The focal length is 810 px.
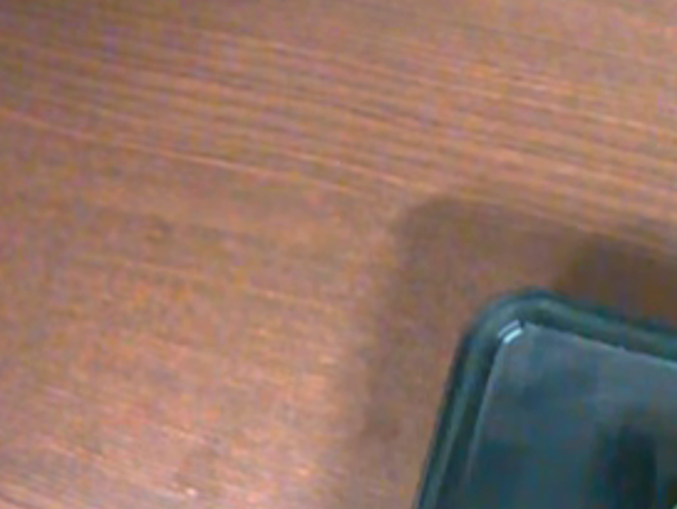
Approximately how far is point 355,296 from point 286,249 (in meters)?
0.033

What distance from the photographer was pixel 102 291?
337 mm

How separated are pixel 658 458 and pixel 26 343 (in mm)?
247

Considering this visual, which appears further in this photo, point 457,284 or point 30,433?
point 30,433

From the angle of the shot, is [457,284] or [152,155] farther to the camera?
[152,155]

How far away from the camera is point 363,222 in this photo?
0.312 m

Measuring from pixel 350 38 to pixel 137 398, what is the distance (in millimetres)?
161

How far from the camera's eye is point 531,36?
1.007ft

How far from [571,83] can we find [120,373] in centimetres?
20.5

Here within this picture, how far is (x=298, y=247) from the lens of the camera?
318 millimetres

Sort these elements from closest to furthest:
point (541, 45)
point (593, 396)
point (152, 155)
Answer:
1. point (593, 396)
2. point (541, 45)
3. point (152, 155)

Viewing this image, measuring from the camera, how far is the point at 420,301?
301 millimetres

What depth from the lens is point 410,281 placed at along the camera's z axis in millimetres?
303

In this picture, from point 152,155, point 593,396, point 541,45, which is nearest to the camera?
point 593,396

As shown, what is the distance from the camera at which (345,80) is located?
0.324 meters

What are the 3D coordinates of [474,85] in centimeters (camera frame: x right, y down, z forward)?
(5.3, -6.4, 31.0)

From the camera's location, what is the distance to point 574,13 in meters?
0.304

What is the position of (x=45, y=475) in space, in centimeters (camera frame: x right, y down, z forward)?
(-11.0, 8.5, 33.0)

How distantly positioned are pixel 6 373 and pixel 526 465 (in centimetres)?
20.6

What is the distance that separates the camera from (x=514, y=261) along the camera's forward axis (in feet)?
0.963

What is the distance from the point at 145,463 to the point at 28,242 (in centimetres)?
10.1

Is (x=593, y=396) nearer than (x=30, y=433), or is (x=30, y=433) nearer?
(x=593, y=396)

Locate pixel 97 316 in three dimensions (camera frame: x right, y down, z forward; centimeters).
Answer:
(-9.1, 2.5, 33.6)
